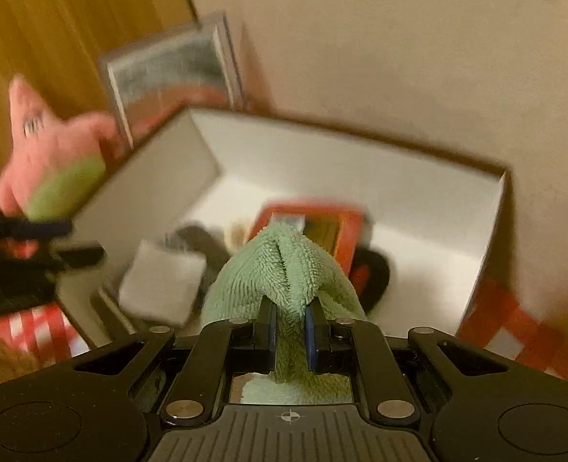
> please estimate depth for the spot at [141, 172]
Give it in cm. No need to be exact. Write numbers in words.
thirty-seven centimetres
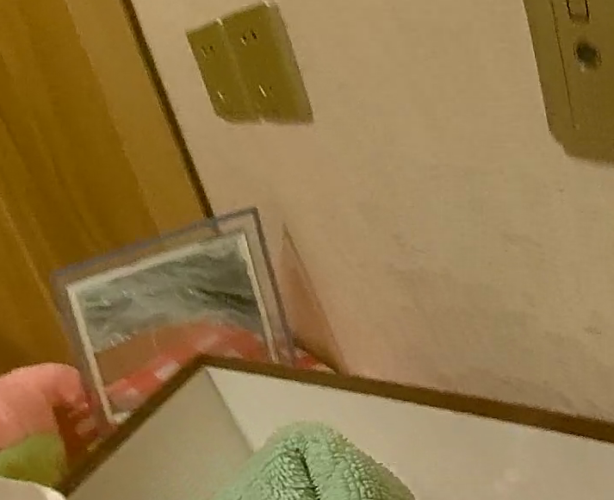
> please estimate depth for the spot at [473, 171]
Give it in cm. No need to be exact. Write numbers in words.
thirty-two centimetres
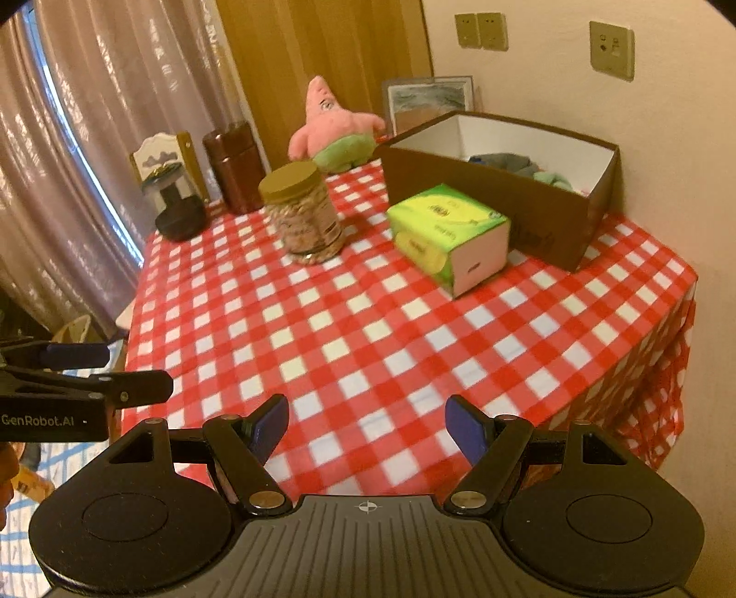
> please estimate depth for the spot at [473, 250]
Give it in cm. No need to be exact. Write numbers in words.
thirty-seven centimetres
